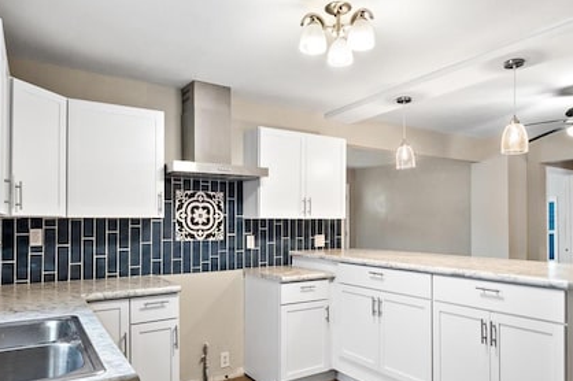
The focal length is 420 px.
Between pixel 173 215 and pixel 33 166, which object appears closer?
pixel 33 166

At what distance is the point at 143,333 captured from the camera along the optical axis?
8.30 feet

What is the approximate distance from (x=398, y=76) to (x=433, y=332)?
1.85 meters

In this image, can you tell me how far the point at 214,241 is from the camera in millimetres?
3480

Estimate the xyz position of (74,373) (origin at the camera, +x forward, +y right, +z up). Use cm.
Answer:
(118, -60, -52)

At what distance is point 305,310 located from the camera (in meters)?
3.18

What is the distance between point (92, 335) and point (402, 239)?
19.0ft

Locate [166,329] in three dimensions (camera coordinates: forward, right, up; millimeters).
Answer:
(2606, -753, -882)

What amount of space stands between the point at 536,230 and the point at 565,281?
13.5 ft

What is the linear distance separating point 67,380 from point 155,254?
84.0 inches

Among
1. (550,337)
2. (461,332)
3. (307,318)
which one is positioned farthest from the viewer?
(307,318)

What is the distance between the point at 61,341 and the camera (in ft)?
5.13

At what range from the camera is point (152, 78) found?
10.5 ft

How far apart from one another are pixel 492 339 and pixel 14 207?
2.59 meters

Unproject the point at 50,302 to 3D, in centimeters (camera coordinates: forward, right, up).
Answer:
(214, -121, -58)

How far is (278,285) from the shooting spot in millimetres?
3101

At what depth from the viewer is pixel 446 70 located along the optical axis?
116 inches

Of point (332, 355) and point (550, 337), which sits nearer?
point (550, 337)

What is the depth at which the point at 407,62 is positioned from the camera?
2891mm

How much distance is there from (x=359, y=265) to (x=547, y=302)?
52.2 inches

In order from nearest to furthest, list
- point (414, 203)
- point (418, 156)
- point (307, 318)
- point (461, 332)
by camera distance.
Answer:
point (461, 332) → point (307, 318) → point (418, 156) → point (414, 203)

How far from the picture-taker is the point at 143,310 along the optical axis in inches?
100

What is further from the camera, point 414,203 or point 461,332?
point 414,203
